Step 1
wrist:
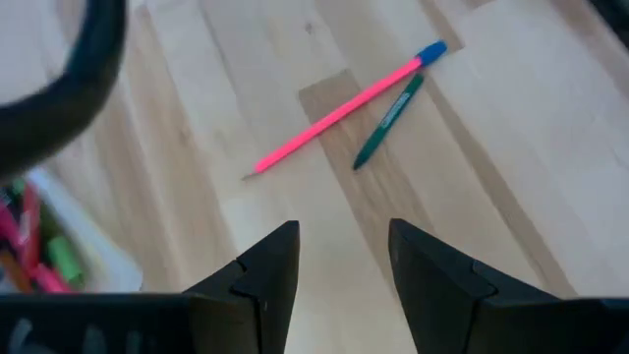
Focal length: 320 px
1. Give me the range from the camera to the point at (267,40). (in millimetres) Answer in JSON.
{"value_mm": 265}
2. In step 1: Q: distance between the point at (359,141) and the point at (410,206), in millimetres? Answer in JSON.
{"value_mm": 61}
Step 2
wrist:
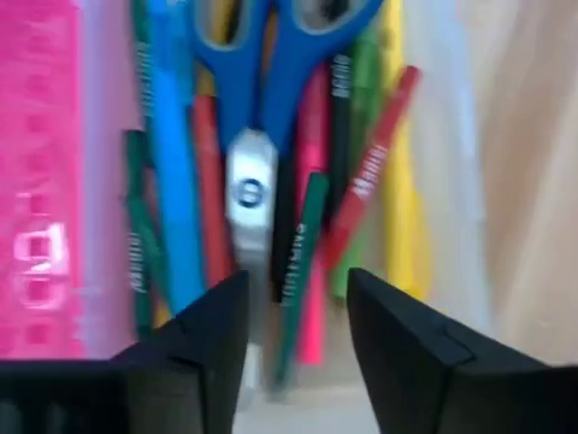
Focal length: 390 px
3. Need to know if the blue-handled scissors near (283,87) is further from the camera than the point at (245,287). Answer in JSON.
{"value": true}
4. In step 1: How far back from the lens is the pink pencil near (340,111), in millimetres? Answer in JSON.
{"value_mm": 240}
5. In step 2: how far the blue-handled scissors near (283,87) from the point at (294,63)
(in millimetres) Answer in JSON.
{"value_mm": 10}
